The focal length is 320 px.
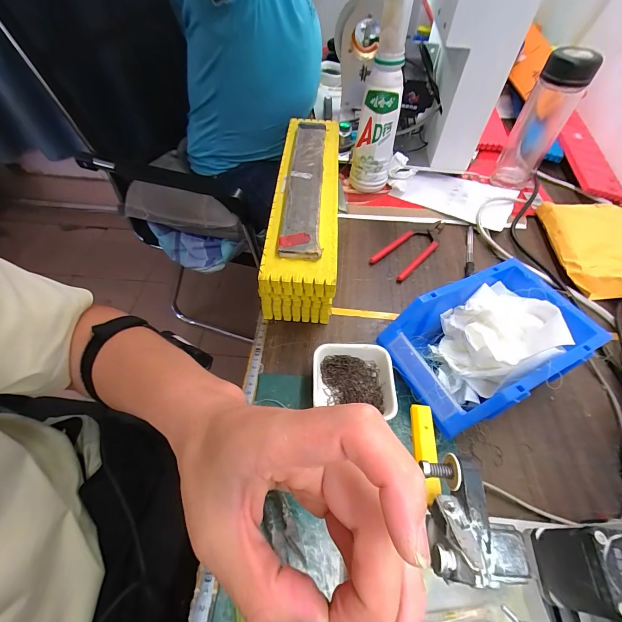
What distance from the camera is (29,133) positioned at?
1129mm

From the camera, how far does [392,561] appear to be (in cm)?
11.7

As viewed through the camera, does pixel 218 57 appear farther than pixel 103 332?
Yes

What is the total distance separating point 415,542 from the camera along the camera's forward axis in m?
0.10

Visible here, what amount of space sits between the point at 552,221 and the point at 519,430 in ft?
1.13

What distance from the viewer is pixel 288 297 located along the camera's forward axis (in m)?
0.35

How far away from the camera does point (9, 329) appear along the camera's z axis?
0.22 meters

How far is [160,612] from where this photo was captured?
0.31 metres

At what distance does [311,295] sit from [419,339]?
5.66 inches

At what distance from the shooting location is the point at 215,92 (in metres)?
0.60

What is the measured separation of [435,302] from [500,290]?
0.315 ft

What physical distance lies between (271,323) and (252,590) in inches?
11.31

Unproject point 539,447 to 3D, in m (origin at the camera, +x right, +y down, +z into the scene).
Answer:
(0.229, 0.137, 0.317)

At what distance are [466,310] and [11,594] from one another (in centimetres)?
44.3

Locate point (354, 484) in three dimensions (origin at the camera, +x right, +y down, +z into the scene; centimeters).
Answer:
(1.8, 7.1, 12.9)

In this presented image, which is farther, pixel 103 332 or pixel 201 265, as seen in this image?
pixel 201 265

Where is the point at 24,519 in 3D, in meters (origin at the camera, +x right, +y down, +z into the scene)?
(-0.223, 0.162, 0.245)

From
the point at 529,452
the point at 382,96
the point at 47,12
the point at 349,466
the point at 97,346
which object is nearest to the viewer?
the point at 349,466

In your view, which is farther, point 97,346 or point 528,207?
point 528,207

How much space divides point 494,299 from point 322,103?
65.5cm

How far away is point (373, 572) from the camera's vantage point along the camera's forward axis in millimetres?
116

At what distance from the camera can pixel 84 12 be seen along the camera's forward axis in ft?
2.12

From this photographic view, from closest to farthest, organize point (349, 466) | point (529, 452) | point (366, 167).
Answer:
point (349, 466) < point (529, 452) < point (366, 167)
